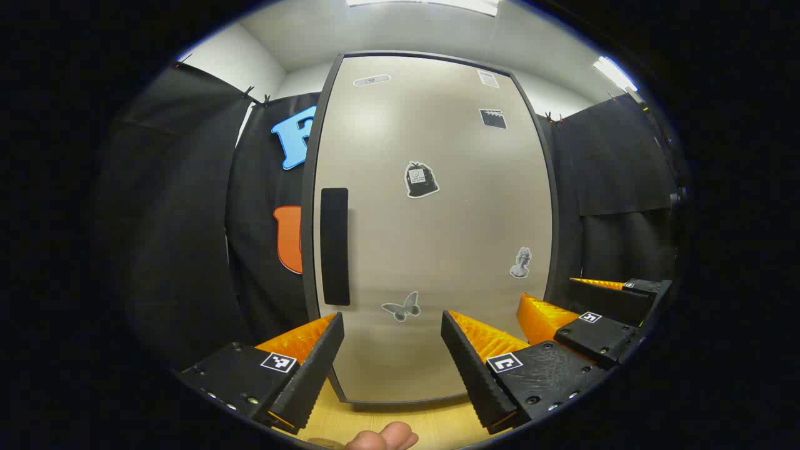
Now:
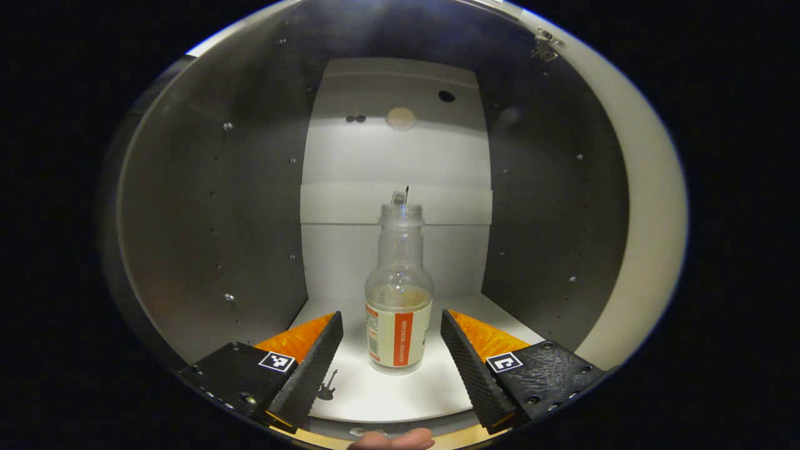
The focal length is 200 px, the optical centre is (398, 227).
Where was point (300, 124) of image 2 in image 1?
hidden
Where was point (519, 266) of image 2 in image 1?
hidden
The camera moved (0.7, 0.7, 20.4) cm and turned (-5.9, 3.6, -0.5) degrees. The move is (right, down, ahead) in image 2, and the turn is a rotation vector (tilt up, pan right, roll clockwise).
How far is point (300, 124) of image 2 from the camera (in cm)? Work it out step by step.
In image 1: hidden, so can't triangulate
Estimated depth: about 27.3 cm
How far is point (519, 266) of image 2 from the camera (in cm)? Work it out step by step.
In image 1: hidden, so can't triangulate
Estimated depth: about 27.0 cm
